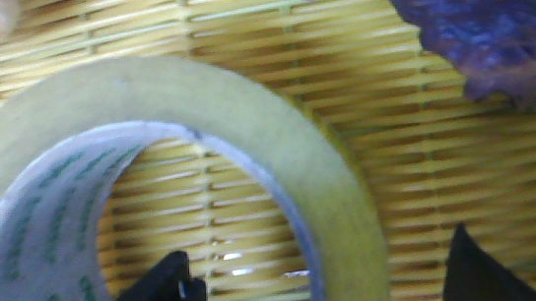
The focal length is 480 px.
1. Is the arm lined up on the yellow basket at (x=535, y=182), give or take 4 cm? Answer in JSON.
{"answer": false}
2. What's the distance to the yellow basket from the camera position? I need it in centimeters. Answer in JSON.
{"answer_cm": 14.6}
